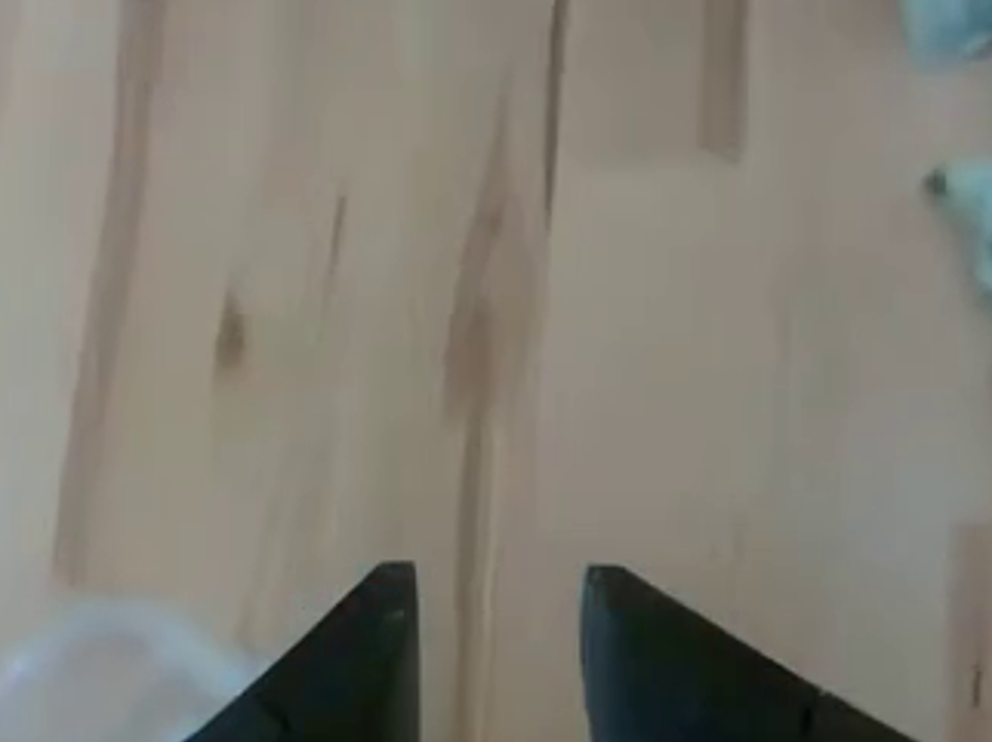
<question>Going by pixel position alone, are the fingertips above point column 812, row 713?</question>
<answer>Yes.</answer>
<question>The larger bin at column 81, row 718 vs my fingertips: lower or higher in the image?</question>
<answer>In the image, the larger bin at column 81, row 718 appears lower than the fingertips.</answer>
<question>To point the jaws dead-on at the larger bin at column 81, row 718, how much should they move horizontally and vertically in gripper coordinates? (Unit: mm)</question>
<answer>The sideways and vertical offset from the gripper's axis to the larger bin at column 81, row 718 is 96 millimetres to the left and 102 millimetres down.</answer>
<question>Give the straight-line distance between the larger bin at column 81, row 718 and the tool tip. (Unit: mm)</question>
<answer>The straight-line distance between the gripper tips and the larger bin at column 81, row 718 is 184 millimetres.</answer>
